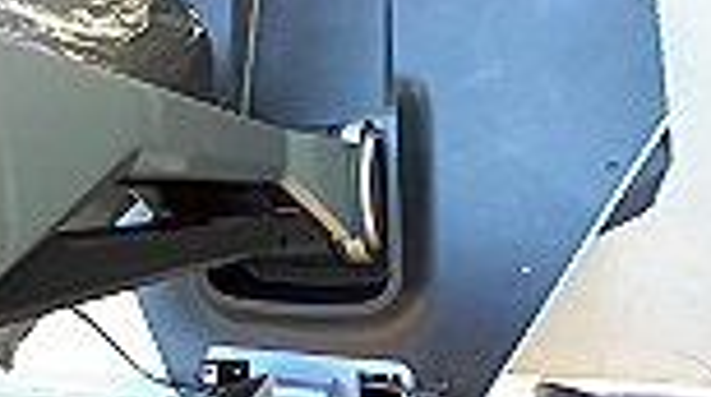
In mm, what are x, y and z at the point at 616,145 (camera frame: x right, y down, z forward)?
(214, -44, 349)

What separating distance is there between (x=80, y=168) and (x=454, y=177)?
30.4 centimetres

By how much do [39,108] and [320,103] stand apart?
1.172 ft

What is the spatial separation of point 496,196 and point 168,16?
0.299 metres

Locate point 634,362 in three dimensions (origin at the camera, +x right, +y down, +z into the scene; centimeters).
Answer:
(38.9, 22.9, 59.1)

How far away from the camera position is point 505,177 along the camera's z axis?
0.364 m

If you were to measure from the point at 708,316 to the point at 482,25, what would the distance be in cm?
49.2

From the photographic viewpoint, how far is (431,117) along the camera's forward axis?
38.2 cm

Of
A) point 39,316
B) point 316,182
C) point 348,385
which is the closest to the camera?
point 39,316

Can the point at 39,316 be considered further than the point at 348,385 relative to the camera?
No

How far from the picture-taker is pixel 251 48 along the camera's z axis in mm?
489

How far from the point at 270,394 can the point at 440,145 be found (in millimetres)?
302

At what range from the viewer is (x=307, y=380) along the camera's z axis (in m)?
0.359

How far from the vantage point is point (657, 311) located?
57.2cm

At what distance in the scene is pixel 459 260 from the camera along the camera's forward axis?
36.4 cm

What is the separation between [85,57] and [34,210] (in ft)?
0.762

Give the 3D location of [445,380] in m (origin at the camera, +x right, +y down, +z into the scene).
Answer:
(0.077, 0.158, 0.362)

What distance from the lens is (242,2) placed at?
1.585 ft

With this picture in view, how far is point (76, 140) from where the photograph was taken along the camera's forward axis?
0.115 m

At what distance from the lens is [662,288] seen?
56.9 centimetres

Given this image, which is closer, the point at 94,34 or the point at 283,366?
the point at 94,34

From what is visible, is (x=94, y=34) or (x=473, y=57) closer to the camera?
(x=94, y=34)

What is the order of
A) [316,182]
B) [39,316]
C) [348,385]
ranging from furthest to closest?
[348,385], [316,182], [39,316]
